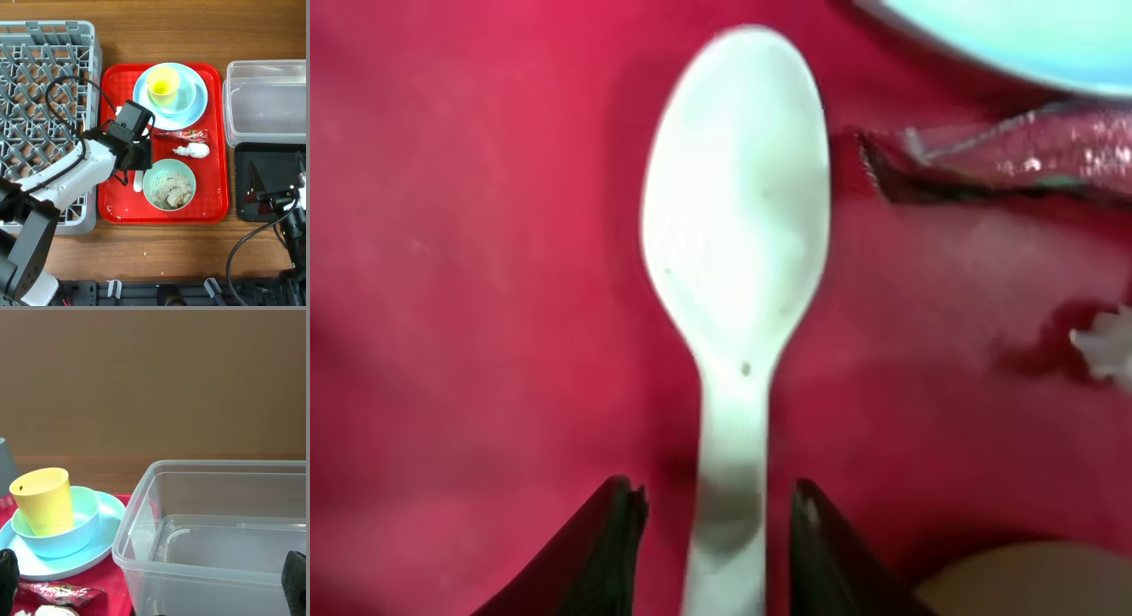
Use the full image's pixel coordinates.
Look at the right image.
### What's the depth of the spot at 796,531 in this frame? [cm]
Measured from the camera, the spot at 796,531 is 8.4 cm away.

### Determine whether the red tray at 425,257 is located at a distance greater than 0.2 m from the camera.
No

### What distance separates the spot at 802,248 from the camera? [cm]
The range from the camera to the spot at 802,248 is 9.7 cm.

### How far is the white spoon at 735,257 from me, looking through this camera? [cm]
Looking through the camera, the white spoon at 735,257 is about 9.5 cm away.

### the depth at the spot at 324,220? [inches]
The z-distance from the camera to the spot at 324,220 is 3.6 in.

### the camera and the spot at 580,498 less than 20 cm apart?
Yes

